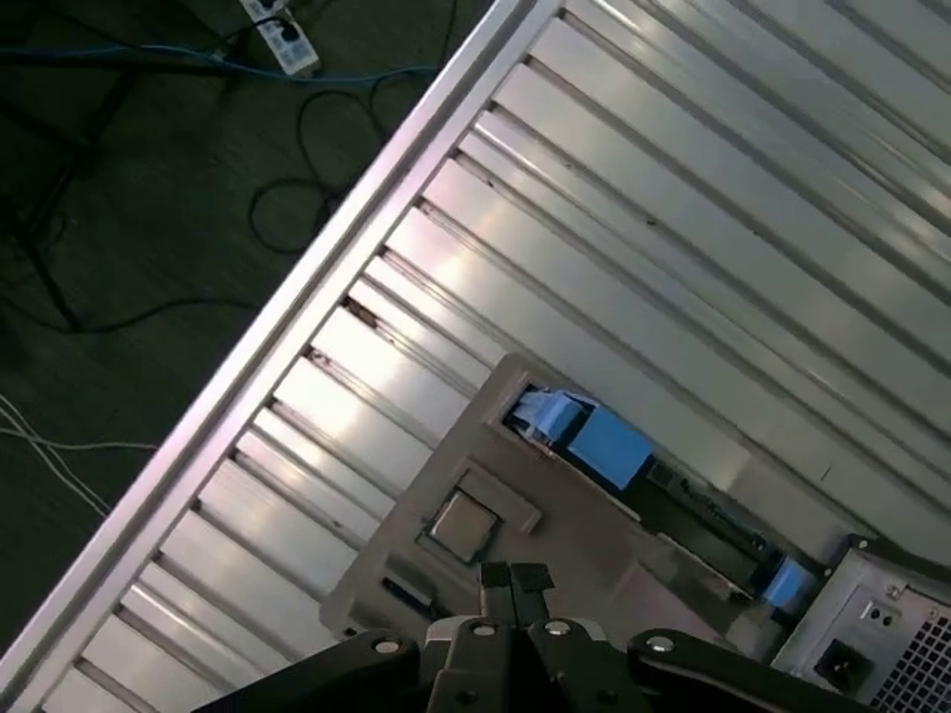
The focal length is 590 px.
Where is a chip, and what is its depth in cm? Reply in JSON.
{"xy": [464, 523], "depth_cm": 35.8}
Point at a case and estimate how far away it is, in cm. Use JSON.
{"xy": [877, 626], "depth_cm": 33.8}
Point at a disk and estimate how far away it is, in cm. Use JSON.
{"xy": [595, 437], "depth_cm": 22.0}
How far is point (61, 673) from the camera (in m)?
0.362
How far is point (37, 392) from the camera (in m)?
1.170
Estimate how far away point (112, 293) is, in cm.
117.7
